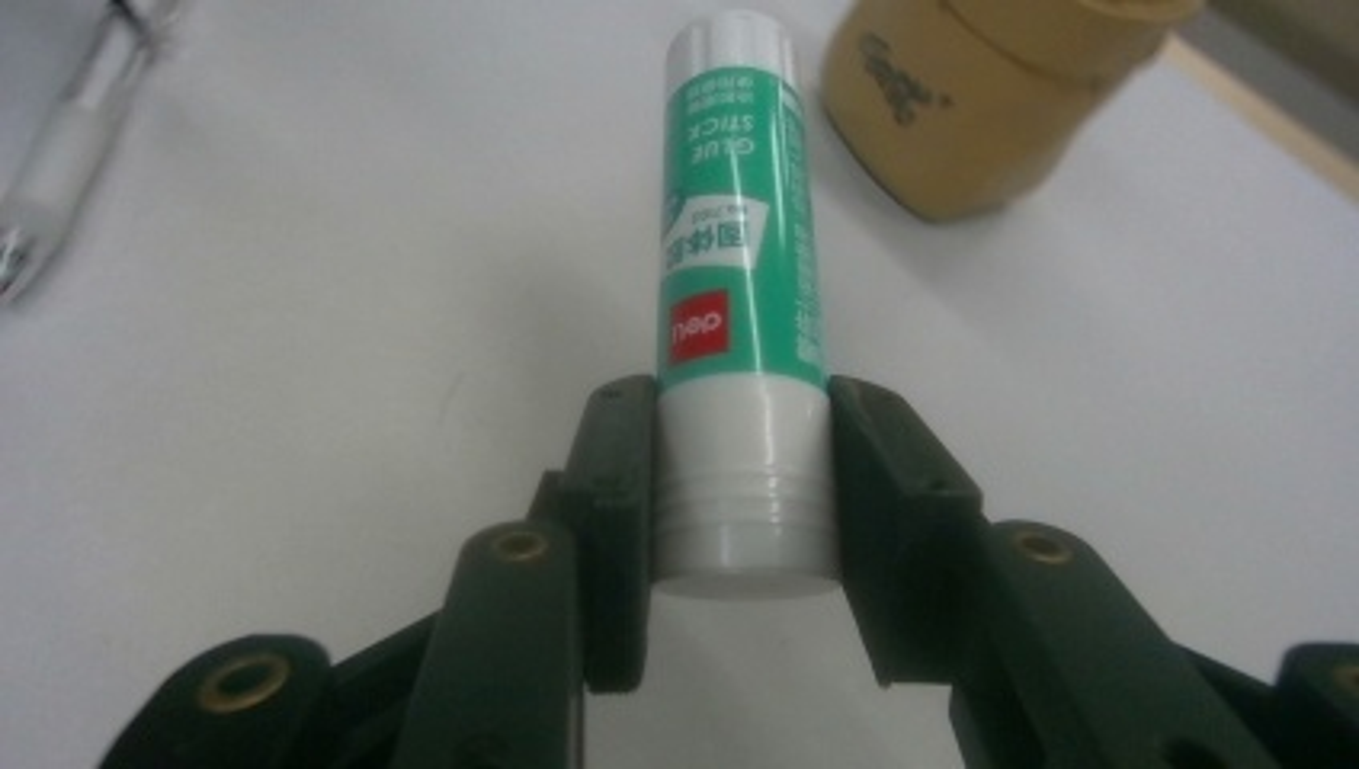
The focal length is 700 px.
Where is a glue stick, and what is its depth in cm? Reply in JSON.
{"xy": [748, 546], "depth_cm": 7.3}
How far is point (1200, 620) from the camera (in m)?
0.18
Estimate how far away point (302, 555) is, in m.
0.13
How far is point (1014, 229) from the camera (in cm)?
24.0
